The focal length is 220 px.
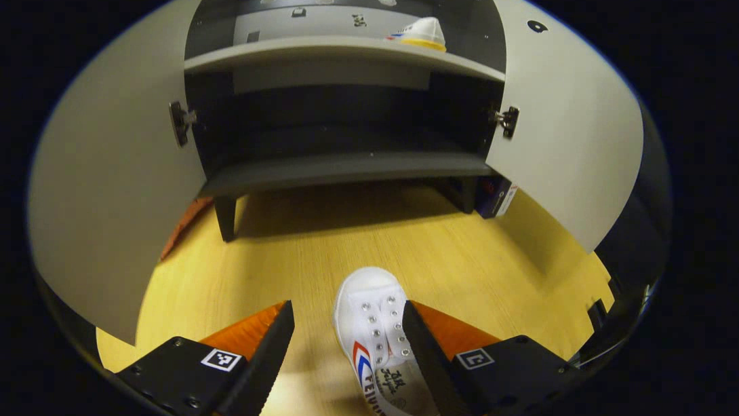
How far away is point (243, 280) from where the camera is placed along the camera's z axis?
251 mm

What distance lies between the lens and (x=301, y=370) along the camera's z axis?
0.164 m

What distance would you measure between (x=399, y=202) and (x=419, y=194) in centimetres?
5.9

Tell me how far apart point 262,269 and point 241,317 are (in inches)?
3.46

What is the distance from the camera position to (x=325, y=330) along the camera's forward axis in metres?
0.213

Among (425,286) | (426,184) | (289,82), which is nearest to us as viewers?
(425,286)

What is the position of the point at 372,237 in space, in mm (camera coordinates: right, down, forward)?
(5, 53, 345)

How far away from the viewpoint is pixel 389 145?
1.135ft

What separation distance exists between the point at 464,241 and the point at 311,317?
0.280 meters

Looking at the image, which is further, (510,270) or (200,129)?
(510,270)

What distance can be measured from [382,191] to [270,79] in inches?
14.31

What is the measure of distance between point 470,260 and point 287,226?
1.026ft

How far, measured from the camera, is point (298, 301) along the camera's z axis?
0.786 ft

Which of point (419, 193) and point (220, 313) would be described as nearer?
point (220, 313)

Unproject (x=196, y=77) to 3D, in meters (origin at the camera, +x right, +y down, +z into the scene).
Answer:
(-0.213, -0.199, 0.160)

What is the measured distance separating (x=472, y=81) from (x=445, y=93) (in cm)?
9.5

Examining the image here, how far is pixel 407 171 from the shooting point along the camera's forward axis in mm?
281

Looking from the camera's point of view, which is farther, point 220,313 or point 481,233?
point 481,233

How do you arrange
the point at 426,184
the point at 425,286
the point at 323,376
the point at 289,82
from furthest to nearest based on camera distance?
1. the point at 426,184
2. the point at 289,82
3. the point at 425,286
4. the point at 323,376

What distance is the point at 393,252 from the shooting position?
0.322 meters

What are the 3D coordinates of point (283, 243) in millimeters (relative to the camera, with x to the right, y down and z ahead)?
(-133, 64, 314)

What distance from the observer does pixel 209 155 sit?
0.239 m

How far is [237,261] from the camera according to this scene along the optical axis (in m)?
0.274
